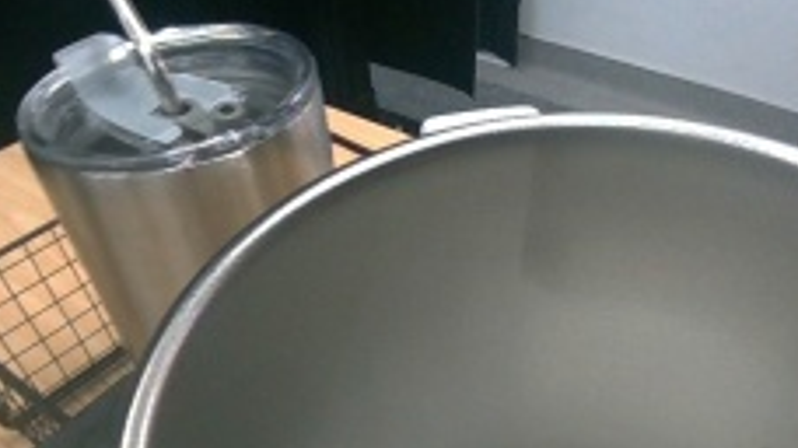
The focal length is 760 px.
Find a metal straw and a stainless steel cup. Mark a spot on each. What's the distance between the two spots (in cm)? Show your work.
Metal straw: pixel (141, 36), depth ≈ 22.6 cm
Stainless steel cup: pixel (155, 183), depth ≈ 20.5 cm
Difference in the image plane ≈ 5.0 cm
Depth difference = 22.6 − 20.5 = 2.1 cm
Total distance = √(difference in the image plane² + depth difference²) = √(5.0² + 2.1²) = 5.4 cm
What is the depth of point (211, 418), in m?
0.075
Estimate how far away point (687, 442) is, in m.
0.106
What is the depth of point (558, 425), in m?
0.110
